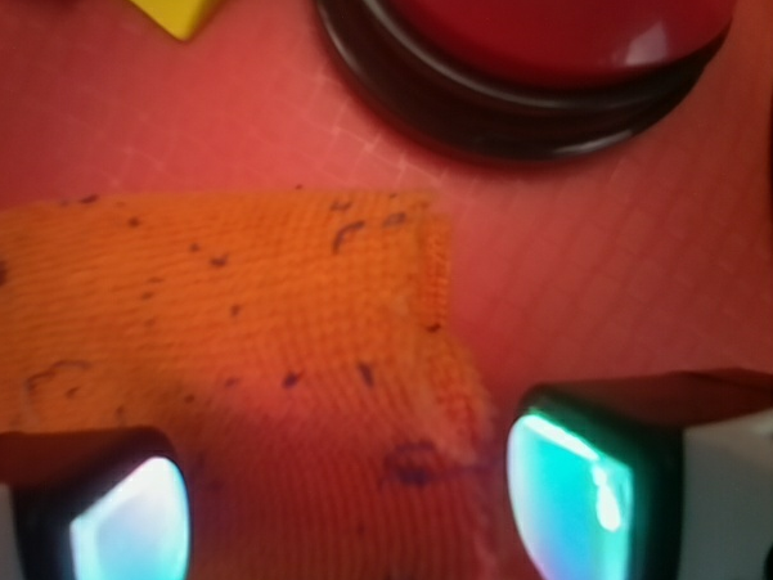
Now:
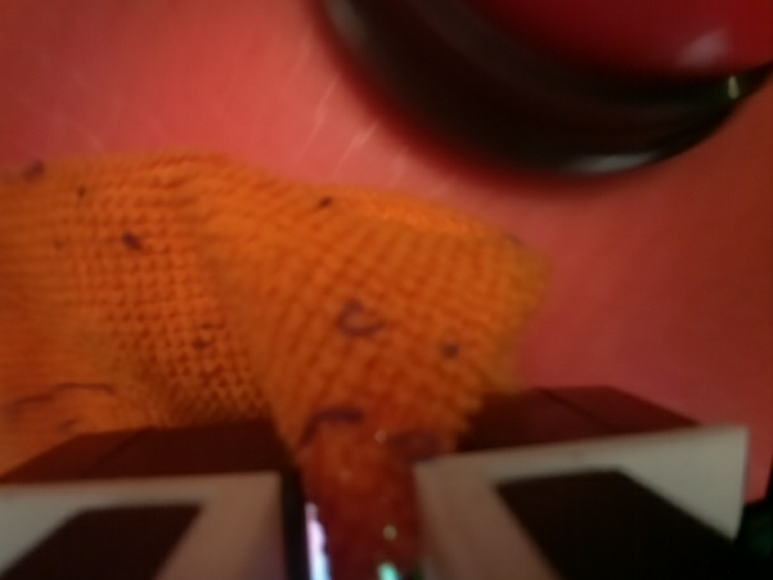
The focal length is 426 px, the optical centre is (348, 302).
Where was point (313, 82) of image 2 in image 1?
[328, 106]
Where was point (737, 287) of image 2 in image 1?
[720, 242]
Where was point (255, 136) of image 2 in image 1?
[285, 154]
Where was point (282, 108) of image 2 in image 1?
[305, 129]
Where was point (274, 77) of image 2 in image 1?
[297, 105]
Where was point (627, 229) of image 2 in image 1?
[607, 200]
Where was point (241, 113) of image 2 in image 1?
[273, 137]
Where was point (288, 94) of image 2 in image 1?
[309, 117]
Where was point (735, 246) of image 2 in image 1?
[714, 205]
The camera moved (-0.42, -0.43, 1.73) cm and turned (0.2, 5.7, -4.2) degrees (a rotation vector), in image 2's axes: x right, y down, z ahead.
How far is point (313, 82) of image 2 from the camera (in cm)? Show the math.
Match in image 1: (328, 106)
Lens distortion: small
Corrected for the turn = (328, 106) rotated by (-0.2, -5.7, 4.2) degrees = (300, 104)
Shift in y = 104 − 82 = 22 px
Pixels from centre = 104 − 302 = -198 px
Depth = (focal length × move down − pixels from centre × move ahead) / shift = (426 × (-0.43) − (-198) × 1.73) / 22 = (-183.18 − (-342.54)) / 22 = 159.36 / 22 = 7.2 cm
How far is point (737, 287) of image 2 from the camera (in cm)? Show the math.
Match in image 1: (720, 242)
Lens distortion: too large to triangulate
Depth ≈ 8.2 cm
